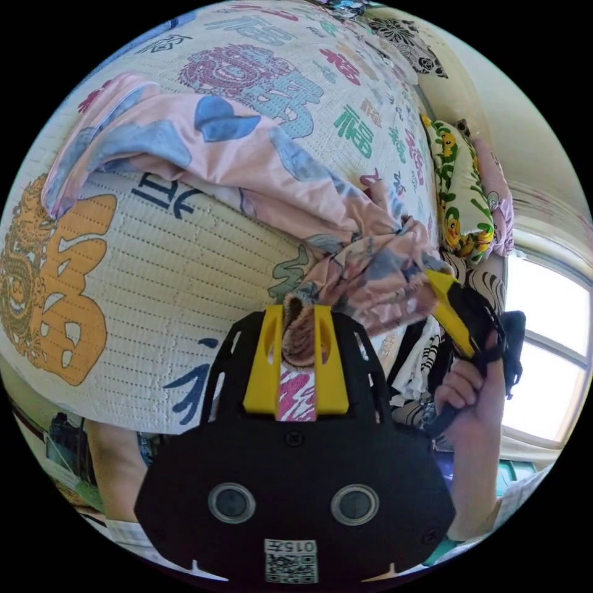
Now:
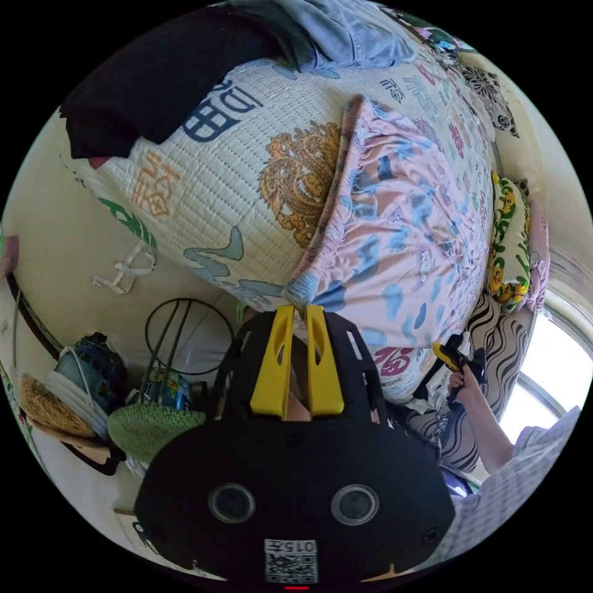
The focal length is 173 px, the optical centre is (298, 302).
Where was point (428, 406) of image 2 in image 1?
[405, 399]
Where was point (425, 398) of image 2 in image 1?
[398, 393]
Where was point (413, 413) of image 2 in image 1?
[391, 407]
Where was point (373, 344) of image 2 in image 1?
hidden
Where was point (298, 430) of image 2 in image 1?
on the gripper
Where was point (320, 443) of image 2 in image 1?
on the gripper
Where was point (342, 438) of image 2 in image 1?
on the gripper
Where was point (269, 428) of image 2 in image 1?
on the gripper
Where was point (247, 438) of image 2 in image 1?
on the gripper
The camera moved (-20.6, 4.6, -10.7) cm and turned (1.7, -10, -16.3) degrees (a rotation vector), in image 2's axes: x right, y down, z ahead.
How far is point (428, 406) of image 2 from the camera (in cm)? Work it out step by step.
In image 1: (405, 399)
Lens distortion: too large to triangulate
Depth by eye ≈ 58.9 cm
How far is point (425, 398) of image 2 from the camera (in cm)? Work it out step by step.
In image 1: (398, 393)
Lens distortion: too large to triangulate
Depth by eye ≈ 56.1 cm
